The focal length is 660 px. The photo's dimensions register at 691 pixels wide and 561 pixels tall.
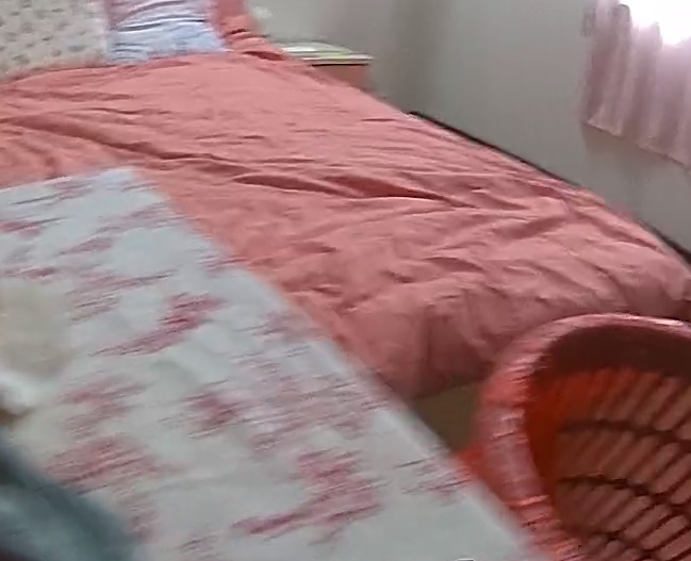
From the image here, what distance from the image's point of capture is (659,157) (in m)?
2.422

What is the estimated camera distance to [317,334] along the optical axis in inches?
12.74

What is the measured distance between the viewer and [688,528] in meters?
0.421

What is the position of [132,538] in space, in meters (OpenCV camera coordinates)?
(-0.071, 0.086, 0.201)

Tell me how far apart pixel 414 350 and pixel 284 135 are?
0.834 m

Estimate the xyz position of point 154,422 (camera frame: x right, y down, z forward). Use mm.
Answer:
(-77, 57, 254)

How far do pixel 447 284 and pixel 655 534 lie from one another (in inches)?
19.84

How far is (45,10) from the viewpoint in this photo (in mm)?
1911

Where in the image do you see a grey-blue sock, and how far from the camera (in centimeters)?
(39, 510), 18.4 centimeters

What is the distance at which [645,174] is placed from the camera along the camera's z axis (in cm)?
249.7

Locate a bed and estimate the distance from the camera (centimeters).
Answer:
(284, 191), 119.1 centimeters

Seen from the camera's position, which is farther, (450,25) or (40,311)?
(450,25)

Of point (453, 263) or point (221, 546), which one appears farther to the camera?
point (453, 263)

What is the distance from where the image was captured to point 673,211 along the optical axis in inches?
95.55

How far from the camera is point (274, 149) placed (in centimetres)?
140.0

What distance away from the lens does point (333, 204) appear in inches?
44.95

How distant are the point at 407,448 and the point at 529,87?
290.8 cm

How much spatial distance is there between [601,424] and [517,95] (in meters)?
2.764

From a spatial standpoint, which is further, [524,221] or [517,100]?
[517,100]
